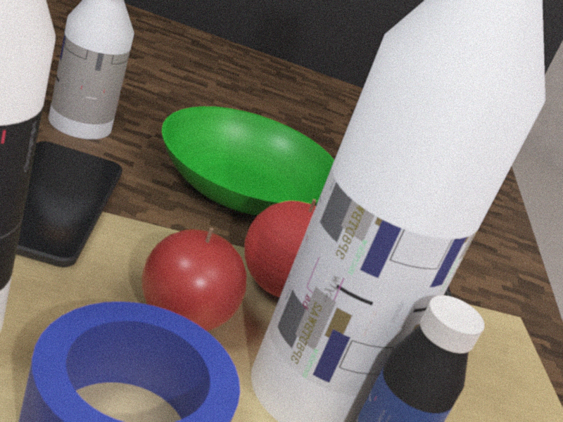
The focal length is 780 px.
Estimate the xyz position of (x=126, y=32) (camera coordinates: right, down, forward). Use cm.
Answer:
(-13.2, -15.2, 66.8)

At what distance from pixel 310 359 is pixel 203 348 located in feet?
0.204

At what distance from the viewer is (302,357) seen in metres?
0.455

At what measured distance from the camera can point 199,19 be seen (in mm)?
1046

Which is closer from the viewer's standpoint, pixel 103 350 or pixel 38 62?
pixel 38 62

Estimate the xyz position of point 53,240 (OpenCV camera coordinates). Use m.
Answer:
(-0.159, 0.020, 0.547)

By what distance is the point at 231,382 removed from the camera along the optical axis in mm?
424

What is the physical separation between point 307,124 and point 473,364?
385mm

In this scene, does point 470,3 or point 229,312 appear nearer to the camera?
point 470,3

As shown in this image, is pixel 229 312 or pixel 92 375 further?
pixel 229 312

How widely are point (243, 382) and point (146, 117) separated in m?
0.362

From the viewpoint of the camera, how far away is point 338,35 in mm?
1033

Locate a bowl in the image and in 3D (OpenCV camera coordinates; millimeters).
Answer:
(245, 158), at (-35, -50, 753)

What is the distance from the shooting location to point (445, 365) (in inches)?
15.87

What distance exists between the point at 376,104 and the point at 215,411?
176 millimetres

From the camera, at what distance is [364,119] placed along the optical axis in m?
0.402

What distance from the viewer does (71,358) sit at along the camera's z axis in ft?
1.381

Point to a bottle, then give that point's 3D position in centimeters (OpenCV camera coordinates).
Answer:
[426,366], at (7.5, 8.0, 40.5)

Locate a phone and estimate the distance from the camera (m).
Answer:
(64, 202), 0.590 m

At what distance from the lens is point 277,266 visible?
1.807 feet
